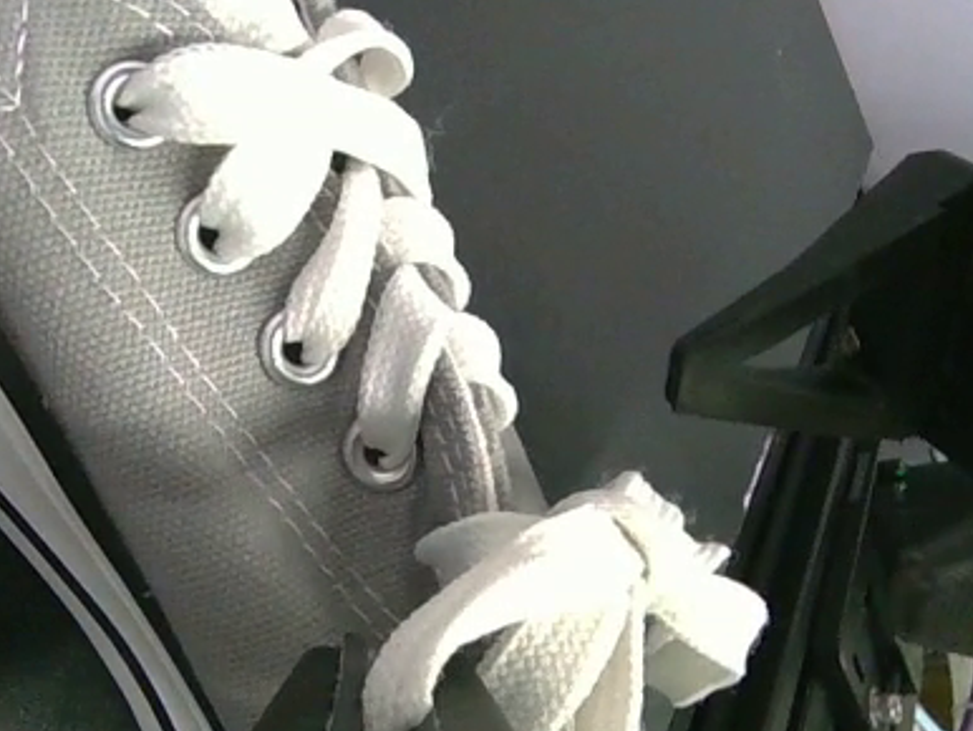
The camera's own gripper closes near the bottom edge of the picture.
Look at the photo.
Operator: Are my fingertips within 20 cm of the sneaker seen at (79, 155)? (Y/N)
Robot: Y
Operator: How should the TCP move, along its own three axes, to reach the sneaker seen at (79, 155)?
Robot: 3.2 cm to the left, 4.6 cm up and 2.9 cm forward
